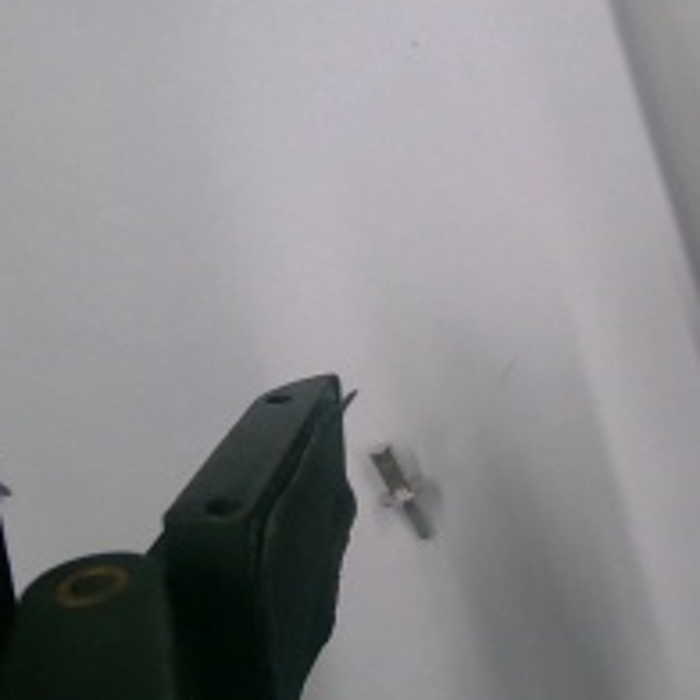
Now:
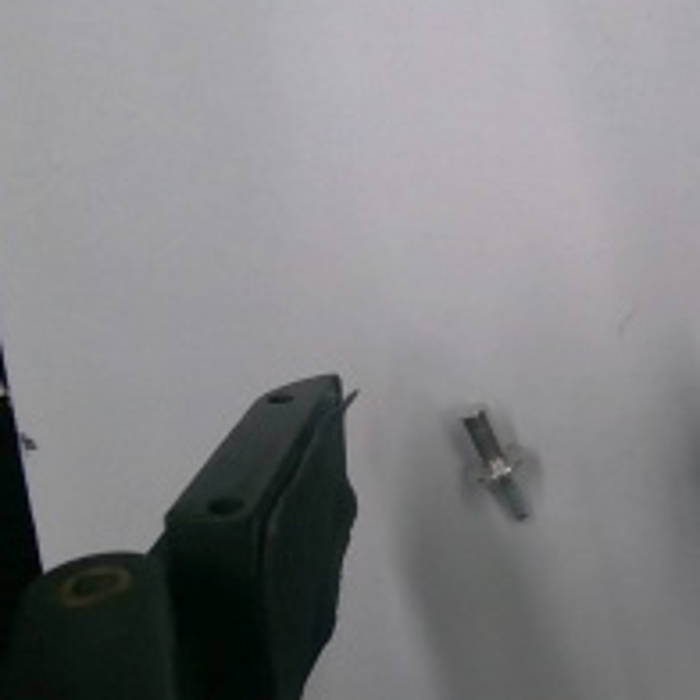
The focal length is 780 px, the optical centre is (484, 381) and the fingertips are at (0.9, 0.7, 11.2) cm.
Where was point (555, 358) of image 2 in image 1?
[449, 402]
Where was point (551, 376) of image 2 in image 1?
[447, 417]
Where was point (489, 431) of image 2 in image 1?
[394, 465]
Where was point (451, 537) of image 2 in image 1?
[369, 556]
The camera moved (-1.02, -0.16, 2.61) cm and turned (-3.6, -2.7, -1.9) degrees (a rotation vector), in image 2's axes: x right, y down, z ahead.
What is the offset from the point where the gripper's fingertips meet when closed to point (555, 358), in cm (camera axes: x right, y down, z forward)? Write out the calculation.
Same point in image 1: (449, 402)
Lens distortion: small
Corrected for the turn = (449, 402) rotated by (3.6, 2.7, 1.9) degrees = (486, 352)
Disparity in x = 486 - 555 = -69 px
Pixels from centre = 486 - 484 = 2 px
Depth = (focal length * move right - pixels from centre * move ahead) / disparity = (780 * (-1.02) - 2 * 2.61) / (-69) = (-795.6 - 5.22) / (-69) = -800.82 / (-69) = 11.6 cm
Right of the camera = (x - centre x) * depth / focal length = (555 - 484) * 11.6 / 780 = 1.1 cm
Down from the camera = (y - centre y) * depth / focal length = (358 - 381) * 11.6 / 780 = -0.3 cm
From the fingertips = (right, down, depth) - fingertips = (1.1, -0.3, 11.6) - (0.9, 0.7, 11.2) = (0.2, -1.0, 0.4) cm
Would closing now pinch that exact spot? maybe
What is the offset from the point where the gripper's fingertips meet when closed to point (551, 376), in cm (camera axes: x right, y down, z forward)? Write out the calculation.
Same point in image 1: (447, 417)
Lens distortion: small
Corrected for the turn = (447, 417) rotated by (3.6, 2.7, 1.9) degrees = (483, 367)
Disparity in x = 483 - 551 = -68 px
Pixels from centre = 483 - 484 = -1 px
Depth = (focal length * move right - pixels from centre * move ahead) / disparity = (780 * (-1.02) - (-1) * 2.61) / (-68) = (-795.6 - (-2.61)) / (-68) = -792.99 / (-68) = 11.7 cm
Right of the camera = (x - centre x) * depth / focal length = (551 - 484) * 11.7 / 780 = 1.0 cm
Down from the camera = (y - centre y) * depth / focal length = (376 - 381) * 11.7 / 780 = -0.1 cm
From the fingertips = (right, down, depth) - fingertips = (1.0, -0.1, 11.7) - (0.9, 0.7, 11.2) = (0.1, -0.8, 0.5) cm
Would closing now pinch that exact spot? maybe
